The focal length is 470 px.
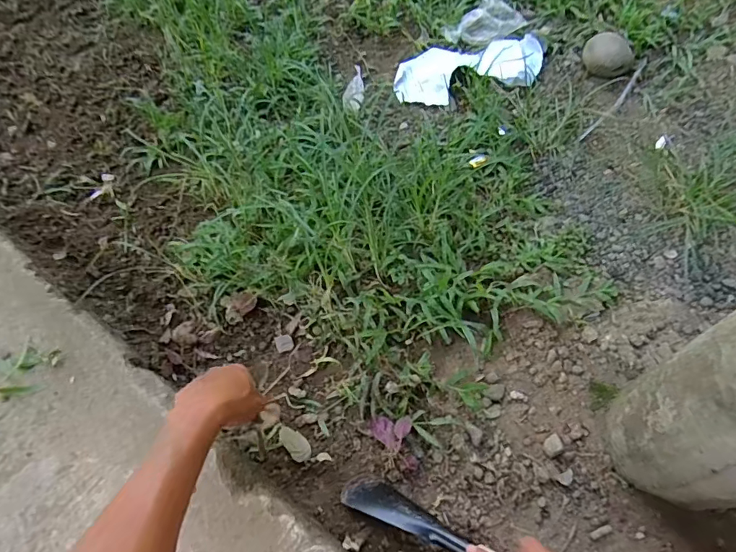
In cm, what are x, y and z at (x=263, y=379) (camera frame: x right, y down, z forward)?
(-13.6, 13.7, 63.2)

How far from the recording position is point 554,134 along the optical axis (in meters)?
0.768

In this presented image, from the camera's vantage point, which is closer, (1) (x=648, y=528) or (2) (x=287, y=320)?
(1) (x=648, y=528)

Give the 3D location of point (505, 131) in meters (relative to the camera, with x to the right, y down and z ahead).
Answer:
(0.236, -0.246, 0.778)

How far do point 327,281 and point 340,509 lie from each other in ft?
0.909

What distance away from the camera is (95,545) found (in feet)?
0.947

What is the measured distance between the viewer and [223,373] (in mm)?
463

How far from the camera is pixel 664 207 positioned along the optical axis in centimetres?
69.6

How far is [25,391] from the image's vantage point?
1.883ft

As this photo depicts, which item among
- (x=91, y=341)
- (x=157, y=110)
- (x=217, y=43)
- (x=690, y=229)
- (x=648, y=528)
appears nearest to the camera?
(x=648, y=528)

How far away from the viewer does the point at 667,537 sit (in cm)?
49.7

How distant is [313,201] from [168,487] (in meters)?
0.455

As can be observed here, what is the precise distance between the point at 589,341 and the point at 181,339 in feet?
1.817

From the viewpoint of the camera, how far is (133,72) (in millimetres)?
905

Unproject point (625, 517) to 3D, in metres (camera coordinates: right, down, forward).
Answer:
(0.294, 0.275, 0.510)

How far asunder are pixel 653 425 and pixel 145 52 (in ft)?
3.354

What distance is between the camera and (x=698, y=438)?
0.373m

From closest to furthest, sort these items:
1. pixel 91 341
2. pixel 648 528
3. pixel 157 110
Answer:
1. pixel 648 528
2. pixel 91 341
3. pixel 157 110

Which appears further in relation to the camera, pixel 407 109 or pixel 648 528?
pixel 407 109

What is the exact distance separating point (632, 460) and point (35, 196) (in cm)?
93.2

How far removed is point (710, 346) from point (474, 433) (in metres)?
0.293

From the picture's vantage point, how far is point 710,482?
39.5cm

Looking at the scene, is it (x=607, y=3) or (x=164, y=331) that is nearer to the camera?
(x=164, y=331)
